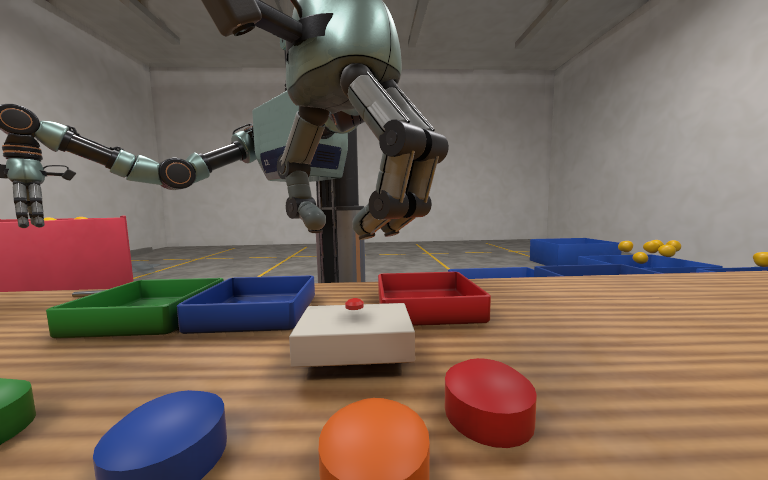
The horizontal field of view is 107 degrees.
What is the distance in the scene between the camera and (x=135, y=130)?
22.153ft

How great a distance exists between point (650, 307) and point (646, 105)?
690.1 cm

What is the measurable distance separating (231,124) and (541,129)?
836.9 cm

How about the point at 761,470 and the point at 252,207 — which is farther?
the point at 252,207

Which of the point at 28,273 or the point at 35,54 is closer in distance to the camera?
the point at 28,273

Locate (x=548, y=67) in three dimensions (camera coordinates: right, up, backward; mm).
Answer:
(4372, 4585, -7570)

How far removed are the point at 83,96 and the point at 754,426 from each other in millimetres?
8624

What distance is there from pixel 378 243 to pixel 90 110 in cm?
661.6

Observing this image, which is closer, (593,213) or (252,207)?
(593,213)

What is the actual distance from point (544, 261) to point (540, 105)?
5440 millimetres

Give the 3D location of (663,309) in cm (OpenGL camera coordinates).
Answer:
(48.0, -11.9, -48.9)

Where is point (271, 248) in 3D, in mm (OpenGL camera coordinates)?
(-2790, -211, -7064)

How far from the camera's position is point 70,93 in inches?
208.25

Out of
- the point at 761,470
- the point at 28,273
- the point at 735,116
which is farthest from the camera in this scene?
the point at 735,116

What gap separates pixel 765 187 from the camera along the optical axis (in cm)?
366.8

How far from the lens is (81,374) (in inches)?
12.58

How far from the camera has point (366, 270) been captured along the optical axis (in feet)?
14.47

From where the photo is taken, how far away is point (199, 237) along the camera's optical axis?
7.74 m

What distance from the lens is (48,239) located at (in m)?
2.31

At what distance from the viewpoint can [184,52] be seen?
6.59 meters

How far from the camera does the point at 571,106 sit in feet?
23.37

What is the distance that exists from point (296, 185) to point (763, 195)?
6.09 metres

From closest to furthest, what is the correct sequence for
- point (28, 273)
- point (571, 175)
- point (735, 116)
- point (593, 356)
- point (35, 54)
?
point (593, 356) → point (28, 273) → point (735, 116) → point (35, 54) → point (571, 175)
